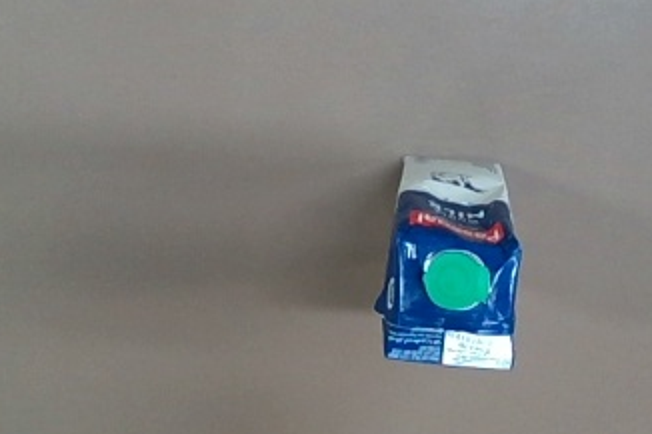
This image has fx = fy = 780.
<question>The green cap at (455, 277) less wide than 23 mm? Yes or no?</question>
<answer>No.</answer>
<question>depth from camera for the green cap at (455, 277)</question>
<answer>About 410 mm.</answer>
